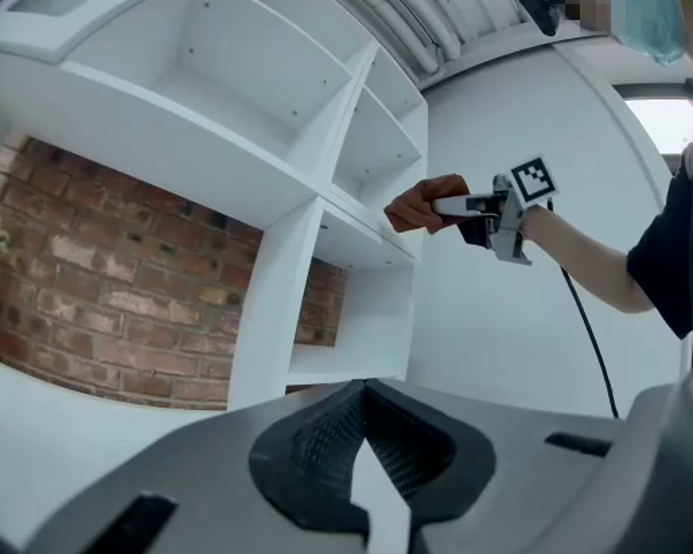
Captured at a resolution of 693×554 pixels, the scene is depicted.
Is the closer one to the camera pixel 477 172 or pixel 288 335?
pixel 288 335

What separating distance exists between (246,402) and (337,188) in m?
0.382

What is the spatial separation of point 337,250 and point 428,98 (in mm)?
1469

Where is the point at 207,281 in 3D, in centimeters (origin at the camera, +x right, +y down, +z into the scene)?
(-32.8, 1.0, 43.6)

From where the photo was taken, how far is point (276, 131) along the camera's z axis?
0.479 metres

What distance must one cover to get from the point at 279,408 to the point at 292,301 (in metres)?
0.189

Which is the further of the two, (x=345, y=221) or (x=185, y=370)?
(x=185, y=370)

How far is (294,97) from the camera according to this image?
0.409 metres

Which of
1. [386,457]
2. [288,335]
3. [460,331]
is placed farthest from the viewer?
[460,331]

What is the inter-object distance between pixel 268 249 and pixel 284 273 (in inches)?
4.75

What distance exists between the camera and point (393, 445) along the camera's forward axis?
76mm

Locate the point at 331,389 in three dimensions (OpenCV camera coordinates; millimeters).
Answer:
(-8, 56, 94)

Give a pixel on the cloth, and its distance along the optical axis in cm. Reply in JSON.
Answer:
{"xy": [420, 202], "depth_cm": 31.6}

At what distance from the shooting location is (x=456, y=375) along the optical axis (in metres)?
0.594

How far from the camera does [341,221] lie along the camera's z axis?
0.316 metres

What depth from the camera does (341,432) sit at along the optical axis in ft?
0.258

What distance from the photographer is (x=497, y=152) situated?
0.673 m

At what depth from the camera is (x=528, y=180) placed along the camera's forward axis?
202 millimetres
